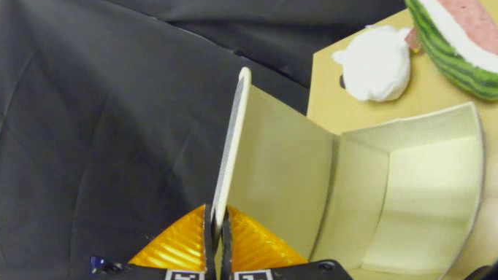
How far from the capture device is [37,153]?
2.214 ft

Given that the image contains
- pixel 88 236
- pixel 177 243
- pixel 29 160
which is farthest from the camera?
pixel 88 236

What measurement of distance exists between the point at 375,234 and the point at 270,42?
798 mm

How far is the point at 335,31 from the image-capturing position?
2.235ft

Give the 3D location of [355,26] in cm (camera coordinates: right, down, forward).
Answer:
(36.4, -40.4, 62.9)

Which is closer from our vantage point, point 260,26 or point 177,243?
point 177,243

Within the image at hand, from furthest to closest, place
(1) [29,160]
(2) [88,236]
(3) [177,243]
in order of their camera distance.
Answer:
(2) [88,236], (1) [29,160], (3) [177,243]

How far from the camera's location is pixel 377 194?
35.5 cm

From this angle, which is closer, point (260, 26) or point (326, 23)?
point (326, 23)

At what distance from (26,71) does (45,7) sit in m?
0.34

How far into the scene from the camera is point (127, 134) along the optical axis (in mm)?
856

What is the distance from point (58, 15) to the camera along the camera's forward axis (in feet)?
1.97

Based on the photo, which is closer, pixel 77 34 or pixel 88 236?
pixel 77 34

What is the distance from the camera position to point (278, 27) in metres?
0.73

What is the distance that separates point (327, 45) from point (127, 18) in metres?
0.80

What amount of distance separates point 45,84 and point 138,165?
0.56 meters

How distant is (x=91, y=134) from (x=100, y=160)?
0.13m

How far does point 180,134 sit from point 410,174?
2.700 ft

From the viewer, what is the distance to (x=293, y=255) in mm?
94

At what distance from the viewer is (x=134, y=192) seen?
898 millimetres

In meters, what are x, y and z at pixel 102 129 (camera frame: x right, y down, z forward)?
(-0.582, -0.028, 0.809)

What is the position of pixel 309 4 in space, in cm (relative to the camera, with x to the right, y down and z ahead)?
(20.2, -46.8, 59.8)

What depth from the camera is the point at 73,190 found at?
766 millimetres
